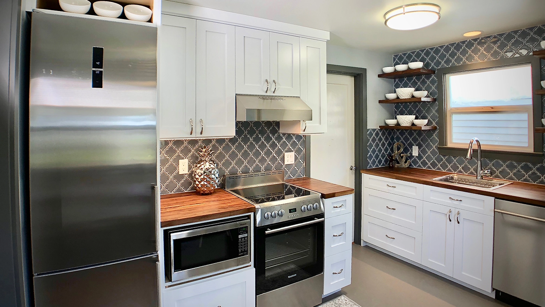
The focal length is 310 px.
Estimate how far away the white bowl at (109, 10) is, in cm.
166.4
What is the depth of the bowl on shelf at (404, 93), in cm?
355.9
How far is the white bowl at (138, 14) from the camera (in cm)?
172.9
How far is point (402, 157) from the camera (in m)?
3.836
